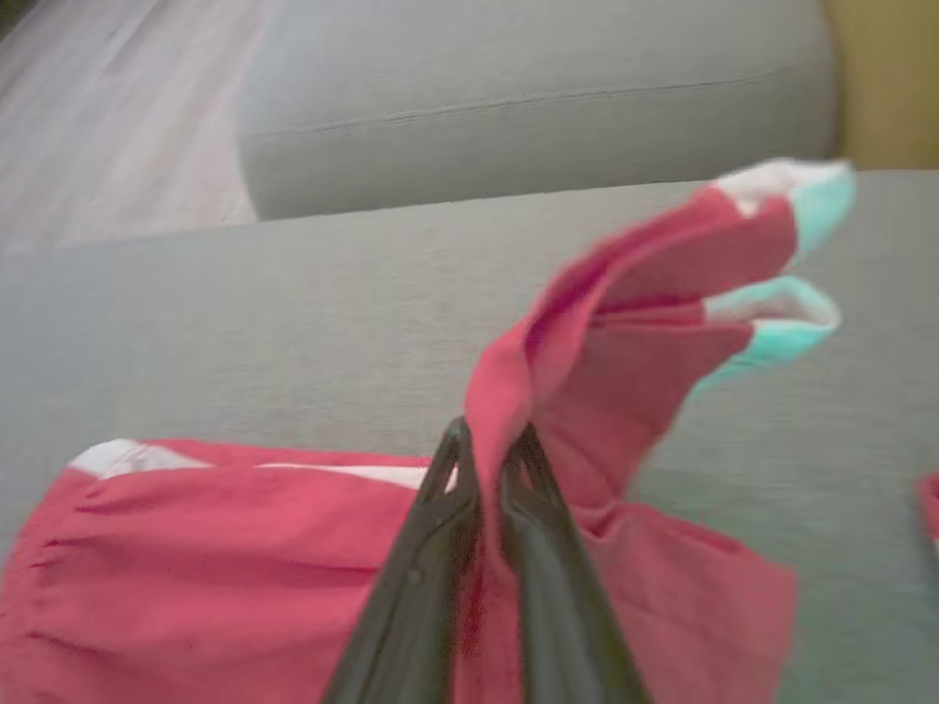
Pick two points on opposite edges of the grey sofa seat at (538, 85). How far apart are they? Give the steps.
Real span ≈ 53.5 cm
Endpoints: (237, 113), (832, 58)
Apparent span = sqrt((832 - 237)^2 + (113 - 58)^2) = 598 px
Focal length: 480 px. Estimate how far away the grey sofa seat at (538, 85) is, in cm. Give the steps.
Distance from the camera = focal length * real span / apparent span = 480 * 53.5 / 598 = 42.9 cm
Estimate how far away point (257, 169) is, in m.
0.47
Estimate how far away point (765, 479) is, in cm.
18.2
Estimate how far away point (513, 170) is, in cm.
42.9
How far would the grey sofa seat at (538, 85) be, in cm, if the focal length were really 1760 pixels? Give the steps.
Distance from the camera = focal length * real span / apparent span = 1760 * 53.5 / 598 = 157.5 cm
